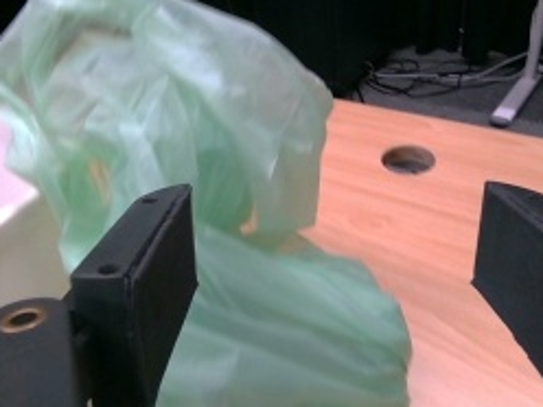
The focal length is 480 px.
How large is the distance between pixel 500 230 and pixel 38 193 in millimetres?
163

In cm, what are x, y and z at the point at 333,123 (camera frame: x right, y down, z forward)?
(6.8, -8.7, 51.2)

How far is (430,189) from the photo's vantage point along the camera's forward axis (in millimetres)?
404

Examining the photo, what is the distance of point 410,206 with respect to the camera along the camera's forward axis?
1.282ft

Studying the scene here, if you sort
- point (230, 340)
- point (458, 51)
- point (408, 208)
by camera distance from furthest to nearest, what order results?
point (458, 51) > point (408, 208) > point (230, 340)

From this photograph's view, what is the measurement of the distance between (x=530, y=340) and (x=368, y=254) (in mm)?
276

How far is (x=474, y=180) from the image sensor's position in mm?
407

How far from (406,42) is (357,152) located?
196.1cm

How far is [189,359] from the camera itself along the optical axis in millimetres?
170

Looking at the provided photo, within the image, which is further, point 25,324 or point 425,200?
point 425,200

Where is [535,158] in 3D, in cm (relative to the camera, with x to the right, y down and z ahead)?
(24.1, -4.1, 41.9)

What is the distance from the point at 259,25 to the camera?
1716mm

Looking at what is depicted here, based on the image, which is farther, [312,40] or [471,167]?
[312,40]

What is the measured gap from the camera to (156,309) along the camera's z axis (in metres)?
0.08

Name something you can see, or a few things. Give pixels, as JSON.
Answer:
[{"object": "bag", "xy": [195, 219]}]

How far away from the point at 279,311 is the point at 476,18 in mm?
2117

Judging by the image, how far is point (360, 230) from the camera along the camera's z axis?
37.6 centimetres

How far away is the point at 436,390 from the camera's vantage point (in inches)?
10.55
